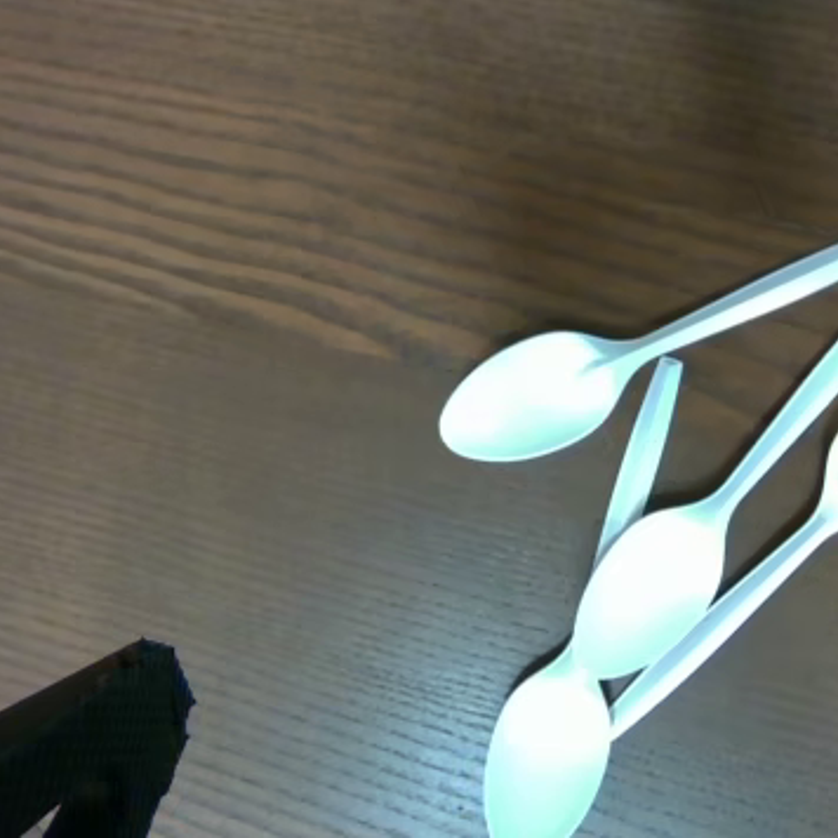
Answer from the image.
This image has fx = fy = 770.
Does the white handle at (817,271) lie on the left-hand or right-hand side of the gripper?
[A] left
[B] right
B
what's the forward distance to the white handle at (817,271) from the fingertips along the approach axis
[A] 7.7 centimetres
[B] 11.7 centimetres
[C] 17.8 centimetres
C
